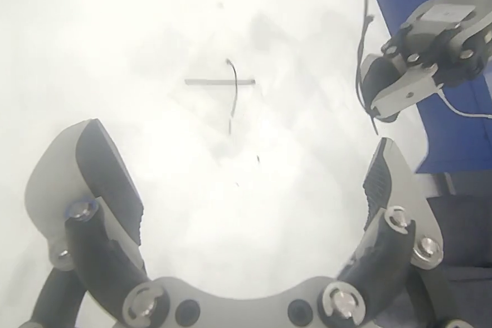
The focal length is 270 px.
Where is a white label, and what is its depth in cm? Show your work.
Pixel: (439, 13)
Edge pixels: (425, 13), (471, 13)
Apparent size = 471 − 425 = 46 px
Actual size ≈ 3.7 cm
Depth = focal length × actual size ÷ apparent size = 270 × 3.7 ÷ 46 = 21.7 cm
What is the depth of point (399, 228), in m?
0.081
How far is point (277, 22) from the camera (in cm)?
41.4
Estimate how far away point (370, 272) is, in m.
0.070
